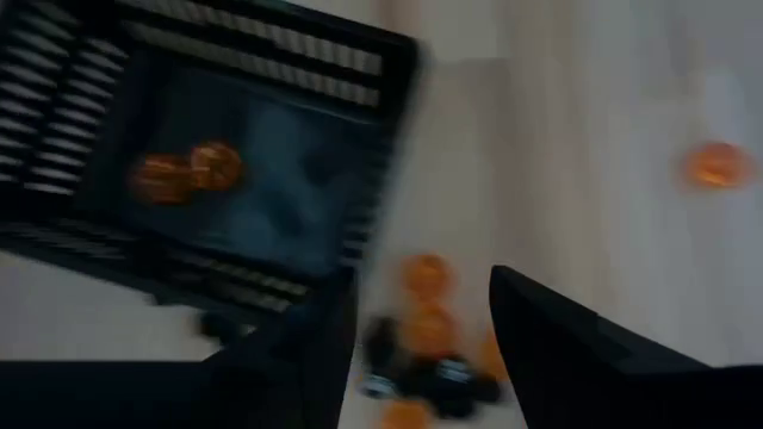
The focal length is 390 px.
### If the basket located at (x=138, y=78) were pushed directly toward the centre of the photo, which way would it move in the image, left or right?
right

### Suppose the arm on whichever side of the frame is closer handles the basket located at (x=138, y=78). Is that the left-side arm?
yes

